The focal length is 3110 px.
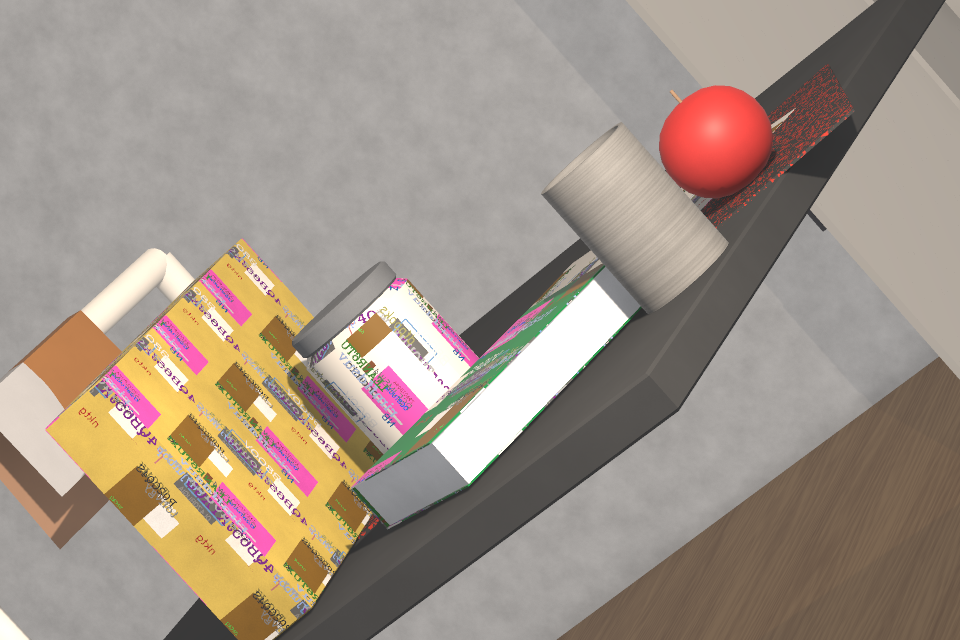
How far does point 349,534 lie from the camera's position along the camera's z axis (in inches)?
78.77

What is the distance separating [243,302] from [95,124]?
3.425 m

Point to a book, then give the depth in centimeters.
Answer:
(496, 397), 185.6 centimeters

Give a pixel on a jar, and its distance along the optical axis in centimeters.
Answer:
(383, 354), 200.2 centimeters

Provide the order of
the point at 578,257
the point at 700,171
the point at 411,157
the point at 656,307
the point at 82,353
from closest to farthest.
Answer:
the point at 656,307 → the point at 700,171 → the point at 82,353 → the point at 578,257 → the point at 411,157

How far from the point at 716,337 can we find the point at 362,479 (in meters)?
0.268

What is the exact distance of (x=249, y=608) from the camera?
1.904 metres

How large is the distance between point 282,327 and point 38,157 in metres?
3.476

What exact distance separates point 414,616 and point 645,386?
3989 mm

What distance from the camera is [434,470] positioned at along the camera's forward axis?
185.0 cm

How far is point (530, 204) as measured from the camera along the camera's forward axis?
5.297m

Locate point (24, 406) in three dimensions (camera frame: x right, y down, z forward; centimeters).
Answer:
(-31.4, 6.0, 214.9)

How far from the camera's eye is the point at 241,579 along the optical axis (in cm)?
189.9

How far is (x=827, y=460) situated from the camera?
5.166 metres

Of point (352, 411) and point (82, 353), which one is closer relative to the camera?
point (352, 411)

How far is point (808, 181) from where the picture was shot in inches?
77.71

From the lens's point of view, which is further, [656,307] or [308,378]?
[308,378]

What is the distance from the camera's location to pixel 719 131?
198.4 centimetres

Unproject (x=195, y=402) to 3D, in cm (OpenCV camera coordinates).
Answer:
(-17.9, 5.2, 195.4)
